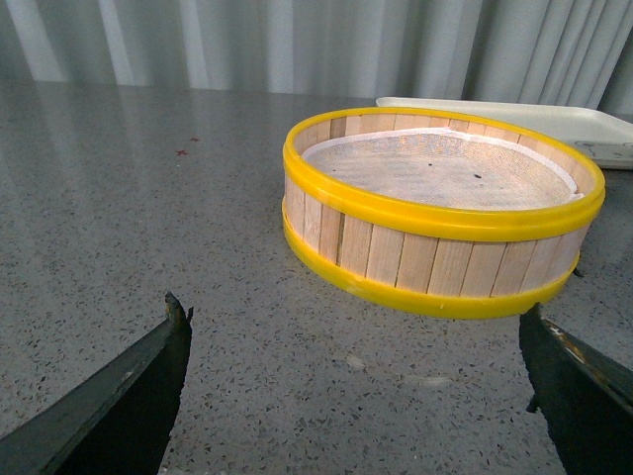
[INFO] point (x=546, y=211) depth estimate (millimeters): 200
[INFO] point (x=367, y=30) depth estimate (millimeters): 672
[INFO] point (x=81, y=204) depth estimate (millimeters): 322
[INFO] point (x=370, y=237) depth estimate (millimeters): 214
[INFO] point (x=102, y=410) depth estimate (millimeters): 65
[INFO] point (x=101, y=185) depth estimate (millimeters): 353
